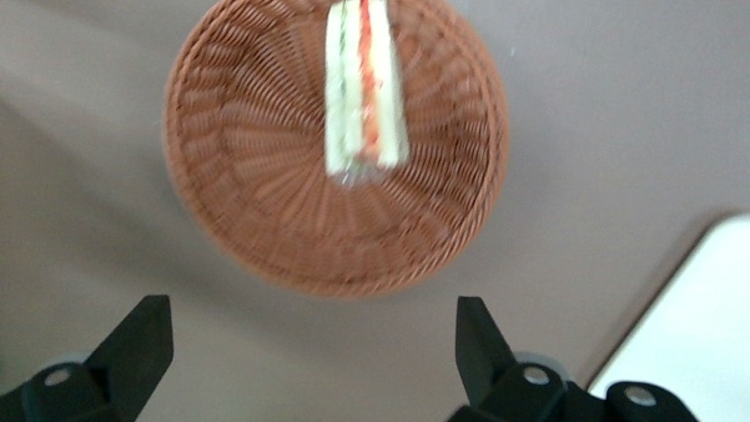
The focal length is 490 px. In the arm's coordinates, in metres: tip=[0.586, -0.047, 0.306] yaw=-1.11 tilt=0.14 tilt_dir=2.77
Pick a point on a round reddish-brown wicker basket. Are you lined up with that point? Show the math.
Round reddish-brown wicker basket: pixel (232, 204)
Going straight down, the gripper lands at: (359, 161)
Offset right in the image ≈ -0.130 m
Offset up in the image ≈ -0.076 m
Image right, in the arm's axes = (cos(yaw), sin(yaw)) = (cos(-1.11), sin(-1.11)) = (0.445, -0.896)
Image up, in the arm's axes = (-sin(yaw), cos(yaw)) = (0.896, 0.445)
Move = offset right · image right + offset up · image up = -0.130 · (0.445, -0.896) + (-0.076) · (0.896, 0.445) = (-0.126, 0.083) m
New position = tip + move = (0.586, -0.047) + (-0.126, 0.083) = (0.460, 0.036) m
Length of the move = √((-0.126)² + 0.083²) = 0.151 m
Lined up (within 0.02 m)? 0.151 ≥ 0.02, so no
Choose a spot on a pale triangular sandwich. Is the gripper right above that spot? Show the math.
Pale triangular sandwich: pixel (361, 85)
Going straight down, the gripper lands at: (359, 161)
Offset right in the image ≈ -0.001 m
Offset up in the image ≈ 0.047 m
Image right, in the arm's axes = (cos(yaw), sin(yaw)) = (cos(-1.11), sin(-1.11)) = (0.445, -0.896)
Image up, in the arm's axes = (-sin(yaw), cos(yaw)) = (0.896, 0.445)
Move = offset right · image right + offset up · image up = -0.001 · (0.445, -0.896) + 0.047 · (0.896, 0.445) = (0.042, 0.022) m
New position = tip + move = (0.586, -0.047) + (0.042, 0.022) = (0.628, -0.025) m
Length of the move = √(0.042² + 0.022²) = 0.047 m
Lined up (within 0.02 m)? 0.047 ≥ 0.02, so no
